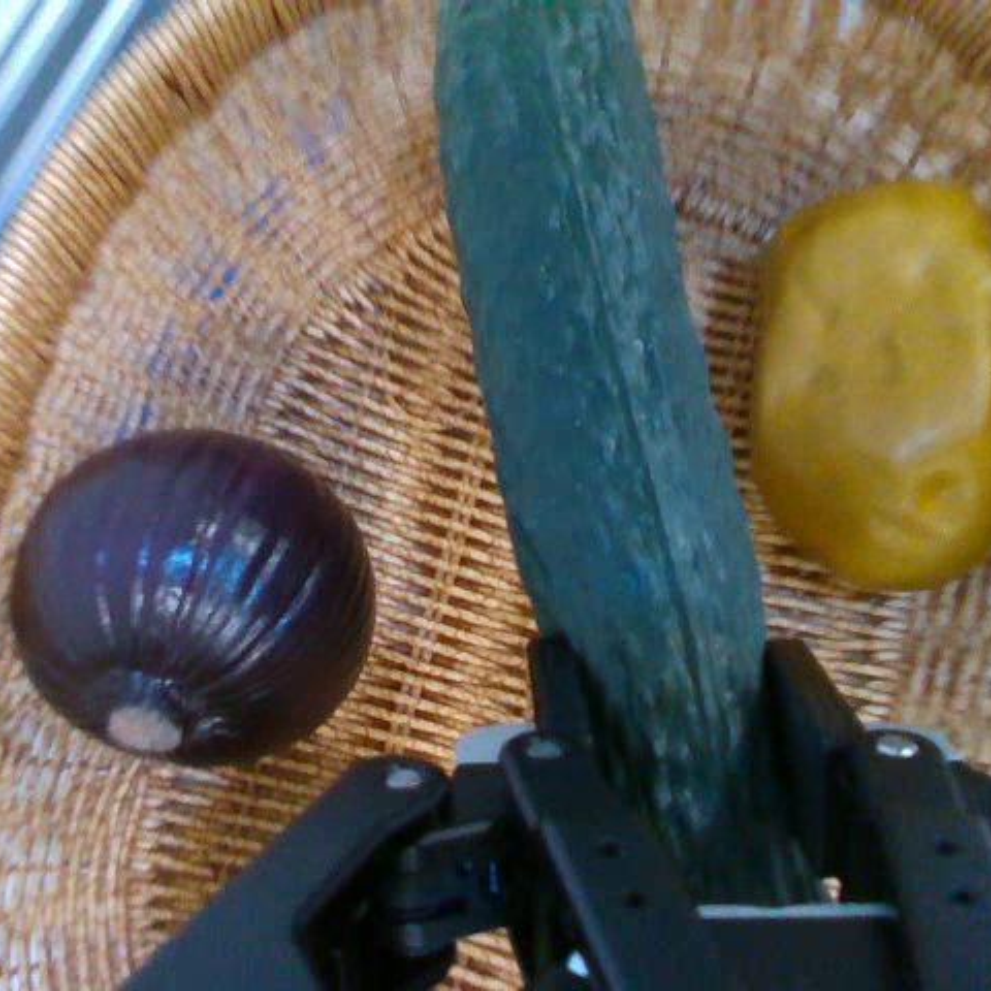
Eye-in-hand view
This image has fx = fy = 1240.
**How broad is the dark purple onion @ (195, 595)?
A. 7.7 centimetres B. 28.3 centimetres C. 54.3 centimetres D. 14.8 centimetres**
A.

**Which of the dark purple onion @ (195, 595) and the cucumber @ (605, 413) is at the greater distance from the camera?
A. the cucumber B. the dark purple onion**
B.

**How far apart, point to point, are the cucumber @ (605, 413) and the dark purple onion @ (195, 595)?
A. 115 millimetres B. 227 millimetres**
A.

